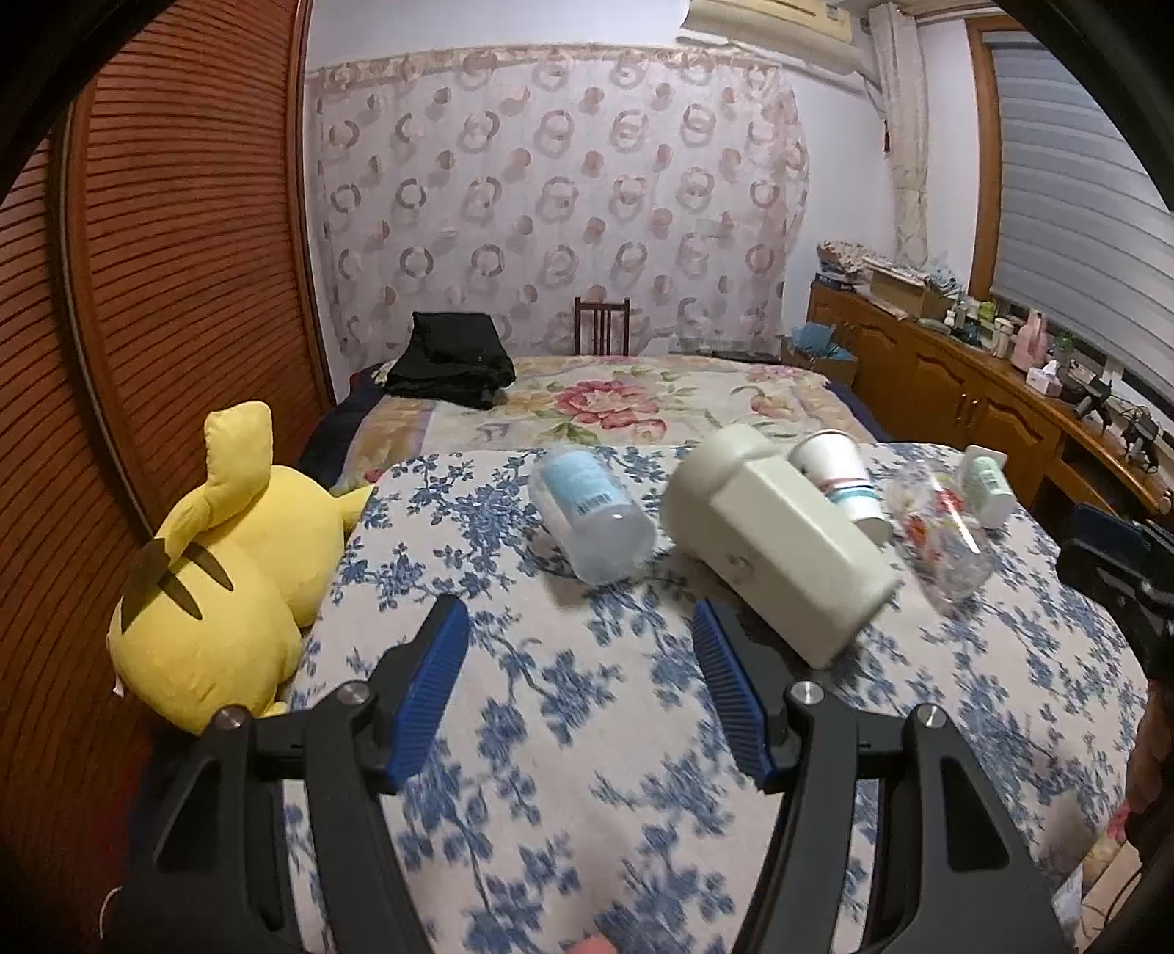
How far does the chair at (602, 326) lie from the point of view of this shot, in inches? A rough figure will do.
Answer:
78 in
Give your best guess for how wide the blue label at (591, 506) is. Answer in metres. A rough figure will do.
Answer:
0.04 m
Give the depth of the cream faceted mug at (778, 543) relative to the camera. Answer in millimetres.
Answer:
209 mm
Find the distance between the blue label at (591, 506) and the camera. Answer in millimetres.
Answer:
253 mm
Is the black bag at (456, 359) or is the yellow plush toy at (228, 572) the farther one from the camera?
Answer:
The black bag
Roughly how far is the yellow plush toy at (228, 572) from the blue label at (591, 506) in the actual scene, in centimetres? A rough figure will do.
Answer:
44 cm
